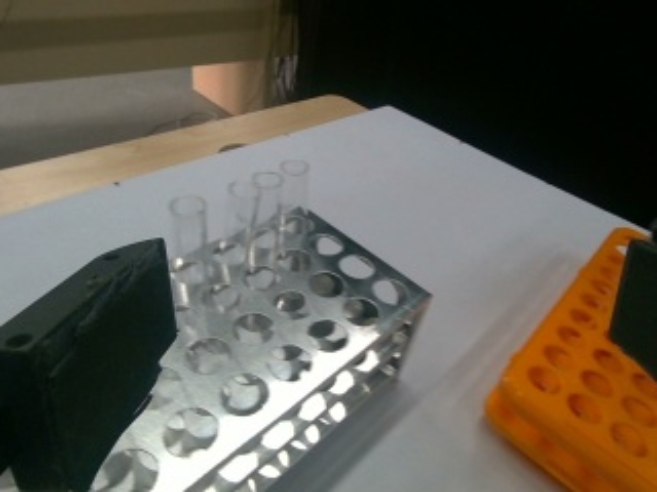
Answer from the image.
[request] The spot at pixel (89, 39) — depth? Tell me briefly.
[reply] 1.397 metres or so.
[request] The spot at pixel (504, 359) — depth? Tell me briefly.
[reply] 0.303 metres or so.
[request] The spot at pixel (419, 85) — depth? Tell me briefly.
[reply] 1.324 metres or so.
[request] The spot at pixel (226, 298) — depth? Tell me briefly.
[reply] 0.211 metres or so.
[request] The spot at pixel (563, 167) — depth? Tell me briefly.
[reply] 1.079 metres or so.
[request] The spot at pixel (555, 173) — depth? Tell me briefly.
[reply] 1.098 metres or so.
